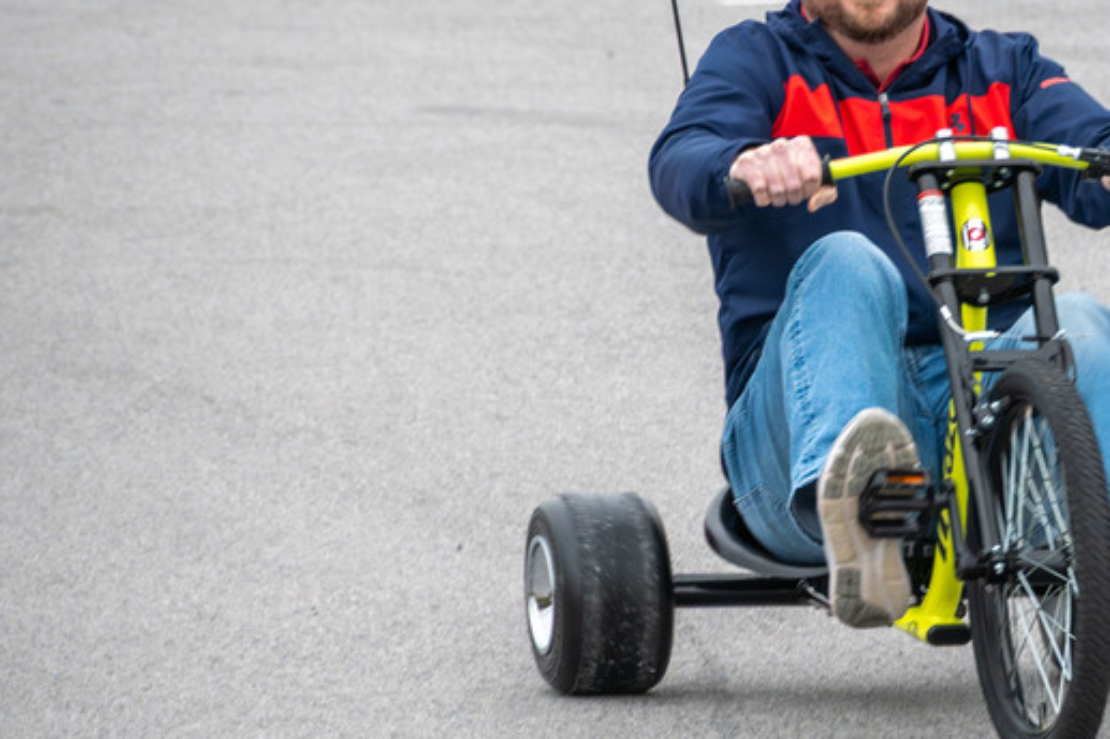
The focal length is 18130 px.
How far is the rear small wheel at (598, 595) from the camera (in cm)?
2305.0
